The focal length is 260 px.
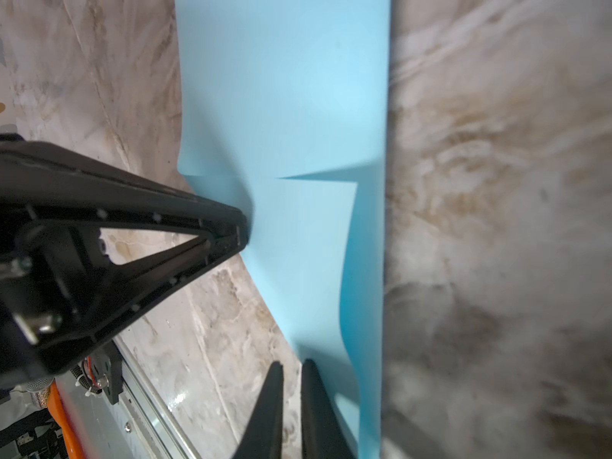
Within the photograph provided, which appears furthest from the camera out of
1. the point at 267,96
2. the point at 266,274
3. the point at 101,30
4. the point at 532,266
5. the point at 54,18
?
the point at 54,18

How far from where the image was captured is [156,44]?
0.125 meters

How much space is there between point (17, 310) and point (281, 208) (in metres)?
0.082

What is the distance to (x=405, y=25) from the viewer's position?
0.065 metres

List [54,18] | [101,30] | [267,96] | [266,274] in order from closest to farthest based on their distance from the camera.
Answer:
[267,96] → [266,274] → [101,30] → [54,18]

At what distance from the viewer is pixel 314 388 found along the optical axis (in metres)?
0.078

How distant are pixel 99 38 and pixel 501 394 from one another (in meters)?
0.257

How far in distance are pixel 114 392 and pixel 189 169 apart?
0.268m

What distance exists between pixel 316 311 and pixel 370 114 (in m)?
0.064

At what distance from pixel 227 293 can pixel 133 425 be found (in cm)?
23.7

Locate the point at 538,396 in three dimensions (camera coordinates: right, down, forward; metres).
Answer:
(0.055, 0.037, 0.064)

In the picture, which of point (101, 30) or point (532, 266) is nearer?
point (532, 266)

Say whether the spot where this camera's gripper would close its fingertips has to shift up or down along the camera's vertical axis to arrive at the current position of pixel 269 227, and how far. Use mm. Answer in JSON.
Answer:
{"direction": "up", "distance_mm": 50}

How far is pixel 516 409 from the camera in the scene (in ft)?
0.219

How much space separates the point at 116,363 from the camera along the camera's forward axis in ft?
0.810

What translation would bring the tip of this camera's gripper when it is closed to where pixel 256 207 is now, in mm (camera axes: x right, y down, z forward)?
(-15, -58, 9)

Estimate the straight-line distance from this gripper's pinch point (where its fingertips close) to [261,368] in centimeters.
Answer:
3.4

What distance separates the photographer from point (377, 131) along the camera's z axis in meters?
0.071

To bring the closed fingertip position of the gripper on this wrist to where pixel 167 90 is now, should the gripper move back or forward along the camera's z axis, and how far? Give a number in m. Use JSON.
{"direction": "forward", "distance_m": 0.032}

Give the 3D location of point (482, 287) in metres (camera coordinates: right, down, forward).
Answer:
(0.043, 0.013, 0.066)

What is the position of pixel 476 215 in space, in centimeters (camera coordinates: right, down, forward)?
(4.1, -0.3, 6.4)

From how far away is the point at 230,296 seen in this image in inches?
4.98

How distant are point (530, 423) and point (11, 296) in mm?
139

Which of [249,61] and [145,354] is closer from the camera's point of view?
[249,61]

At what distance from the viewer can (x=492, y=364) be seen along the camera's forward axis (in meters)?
0.068

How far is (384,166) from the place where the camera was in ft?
0.241

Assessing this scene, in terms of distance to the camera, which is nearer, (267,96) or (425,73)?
(425,73)
